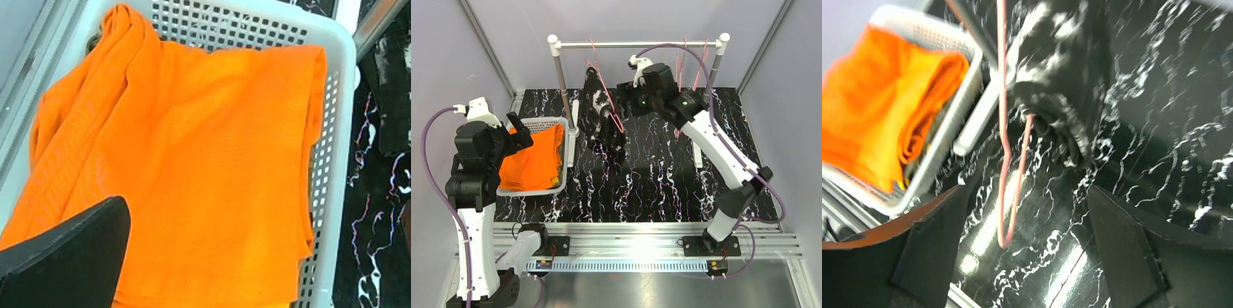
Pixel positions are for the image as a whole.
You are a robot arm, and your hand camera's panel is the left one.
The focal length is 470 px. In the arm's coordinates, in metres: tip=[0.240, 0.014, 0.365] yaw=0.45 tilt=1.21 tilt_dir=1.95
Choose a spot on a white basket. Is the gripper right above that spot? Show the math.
White basket: at (337, 152)
Where the gripper would land: (213, 270)
Offset right in the picture ~ 0.109 m
Offset up in the picture ~ 0.108 m
Picture right, in the arm's axes = (cos(yaw), sin(yaw)) = (cos(0.45), sin(0.45)) = (0.900, 0.435)
Picture up, in the arm's axes = (-sin(yaw), cos(yaw)) = (-0.435, 0.900)
Move = offset right * picture right + offset up * picture up = 0.109 * (0.900, 0.435) + 0.108 * (-0.435, 0.900) = (0.051, 0.145) m
New position = tip + move = (0.240, 0.014) + (0.051, 0.145) = (0.291, 0.159) m
Distance to move = sqrt(0.051**2 + 0.145**2) = 0.154 m
Lined up (within 0.02 m)? 0.154 >= 0.02, so no
